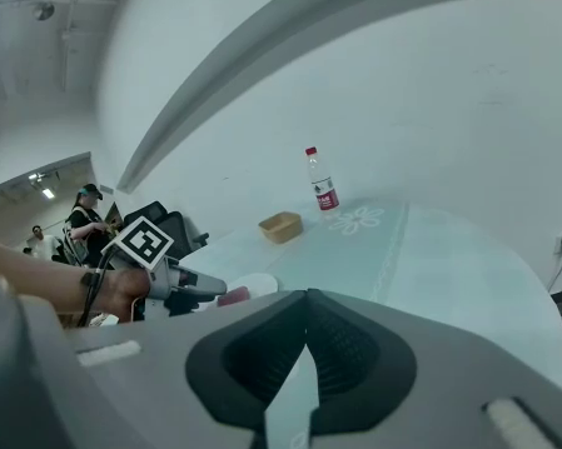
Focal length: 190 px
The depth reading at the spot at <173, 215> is 147.2 cm.
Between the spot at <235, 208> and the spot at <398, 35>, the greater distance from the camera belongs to the spot at <235, 208>.
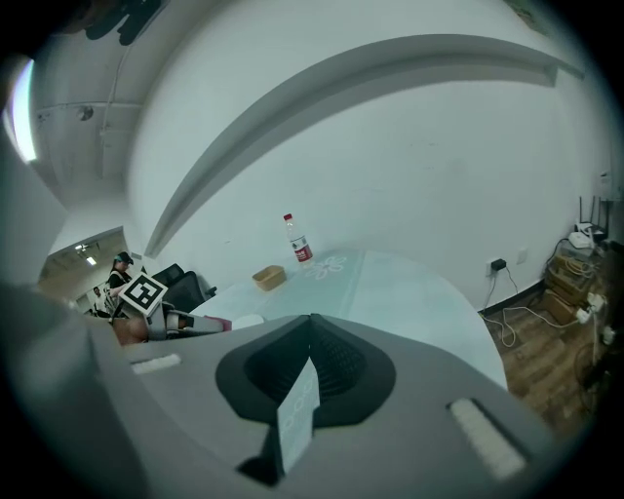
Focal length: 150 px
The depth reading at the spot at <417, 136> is 45.2 cm.
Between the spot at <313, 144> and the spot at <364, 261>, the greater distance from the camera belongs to the spot at <313, 144>.
